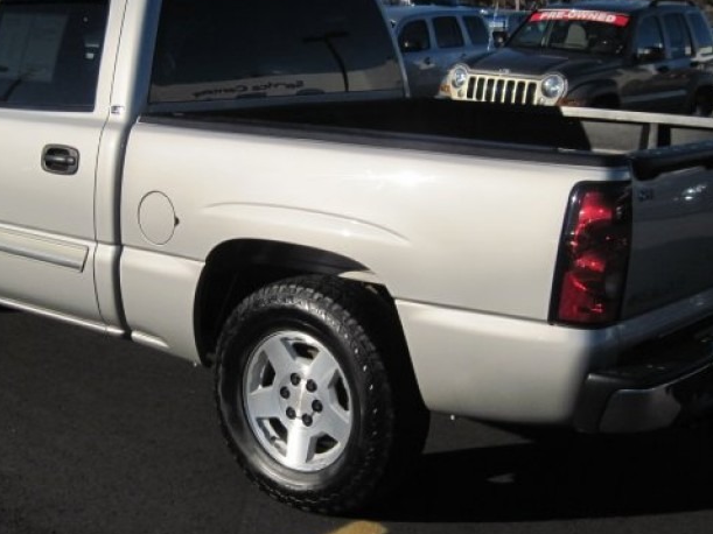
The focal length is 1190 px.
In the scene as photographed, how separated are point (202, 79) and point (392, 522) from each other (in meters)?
2.01

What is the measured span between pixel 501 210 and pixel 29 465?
6.98 feet

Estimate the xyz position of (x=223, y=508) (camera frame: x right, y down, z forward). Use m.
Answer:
(-0.47, 0.86, 4.23)

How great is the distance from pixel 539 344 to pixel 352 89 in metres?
2.41

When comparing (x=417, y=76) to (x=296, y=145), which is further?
(x=417, y=76)

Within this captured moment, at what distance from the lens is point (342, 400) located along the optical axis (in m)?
4.15

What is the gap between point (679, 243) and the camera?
393 centimetres

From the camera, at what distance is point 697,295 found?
414 centimetres

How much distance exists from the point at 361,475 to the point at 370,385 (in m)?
0.32

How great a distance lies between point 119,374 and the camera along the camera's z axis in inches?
223

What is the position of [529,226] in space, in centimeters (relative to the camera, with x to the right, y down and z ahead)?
(52, -12, 361)

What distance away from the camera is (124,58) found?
4.68m

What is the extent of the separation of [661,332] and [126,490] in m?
1.97

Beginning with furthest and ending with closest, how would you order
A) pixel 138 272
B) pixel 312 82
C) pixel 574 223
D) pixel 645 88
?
pixel 645 88 > pixel 312 82 > pixel 138 272 > pixel 574 223

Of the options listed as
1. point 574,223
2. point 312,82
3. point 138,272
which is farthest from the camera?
point 312,82

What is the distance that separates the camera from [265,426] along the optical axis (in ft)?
14.1

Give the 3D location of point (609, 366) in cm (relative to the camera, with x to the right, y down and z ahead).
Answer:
(77, 30, 370)

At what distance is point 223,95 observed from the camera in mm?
5089

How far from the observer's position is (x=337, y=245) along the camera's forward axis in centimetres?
397

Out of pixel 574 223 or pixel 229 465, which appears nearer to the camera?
pixel 574 223

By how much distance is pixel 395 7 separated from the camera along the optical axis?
1659 cm

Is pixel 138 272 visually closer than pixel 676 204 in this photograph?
No

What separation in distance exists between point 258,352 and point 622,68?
9961 mm
